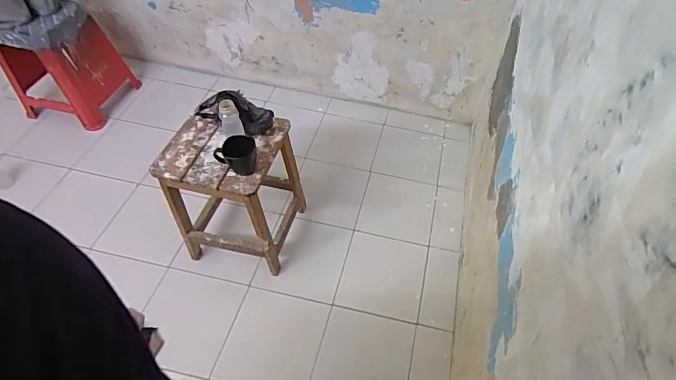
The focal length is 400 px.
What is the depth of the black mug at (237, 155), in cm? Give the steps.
Opposite edges: (213, 155), (256, 155)
Actual size: about 11.7 cm
Apparent size = 256 - 213 = 43 px
Distance = focal length * actual size / apparent size = 400 * 11.7 / 43 = 108.8 cm
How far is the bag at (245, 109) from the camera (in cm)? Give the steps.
Opposite edges: (206, 98), (273, 125)
Actual size: about 20.9 cm
Apparent size = sqrt((273 - 206)^2 + (125 - 98)^2) = 72 px
Distance = focal length * actual size / apparent size = 400 * 20.9 / 72 = 116.1 cm
